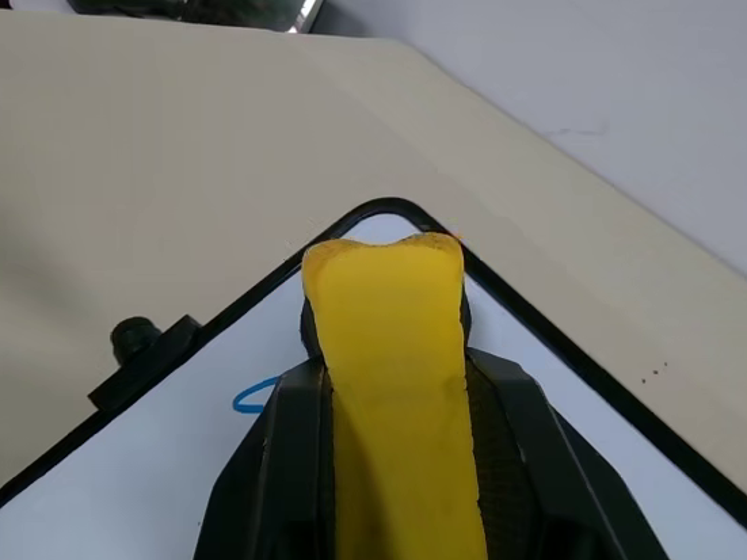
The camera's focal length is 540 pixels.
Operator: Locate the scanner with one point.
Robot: I can't find the scanner in this picture.
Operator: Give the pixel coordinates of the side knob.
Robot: (140, 339)
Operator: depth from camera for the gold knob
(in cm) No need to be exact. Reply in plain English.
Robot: I can't find the gold knob in this picture.
